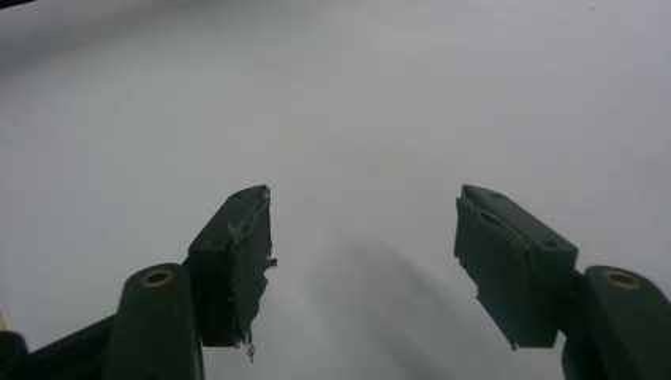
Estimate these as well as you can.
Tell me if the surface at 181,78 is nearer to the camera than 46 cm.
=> yes
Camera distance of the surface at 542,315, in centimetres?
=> Around 6.9 cm.
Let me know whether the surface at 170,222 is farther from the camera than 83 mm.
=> yes
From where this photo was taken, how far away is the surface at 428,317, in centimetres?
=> It's 11.9 cm away.
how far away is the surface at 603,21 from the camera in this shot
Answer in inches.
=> Somewhere near 9.6 in.
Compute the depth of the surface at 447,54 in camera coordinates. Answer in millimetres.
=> Approximately 223 mm.
